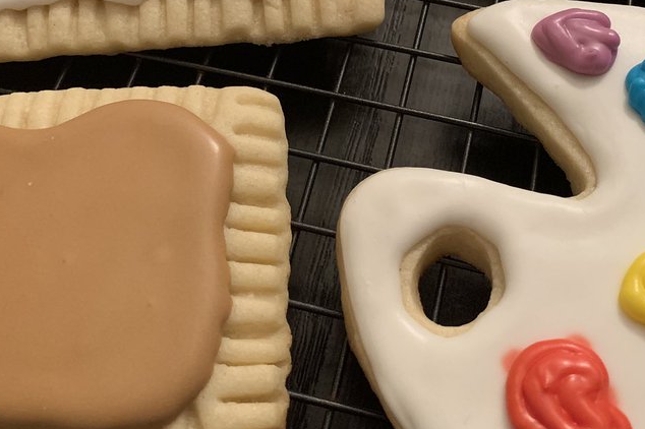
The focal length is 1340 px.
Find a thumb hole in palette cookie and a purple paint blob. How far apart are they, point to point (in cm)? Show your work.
Thumb hole in palette cookie: at (452, 279), depth ≈ 23.1 cm
Purple paint blob: at (577, 40), depth ≈ 22.4 cm
Gap across the image ≈ 4.6 cm
Depth gap = 23.1 - 22.4 = 0.7 cm
Distance = √(gap across the image² + depth gap²) = √(4.6² + 0.7²) = 4.7 cm
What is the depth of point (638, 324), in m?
0.21
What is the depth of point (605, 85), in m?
0.22
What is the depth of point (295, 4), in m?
0.24
